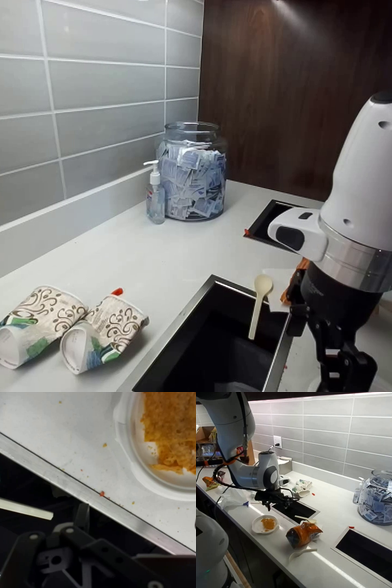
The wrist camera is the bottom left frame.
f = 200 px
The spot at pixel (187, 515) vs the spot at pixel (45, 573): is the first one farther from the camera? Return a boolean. True
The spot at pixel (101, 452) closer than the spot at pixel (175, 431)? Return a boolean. False
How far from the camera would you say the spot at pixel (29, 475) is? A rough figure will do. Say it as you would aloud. Twenty-one centimetres.
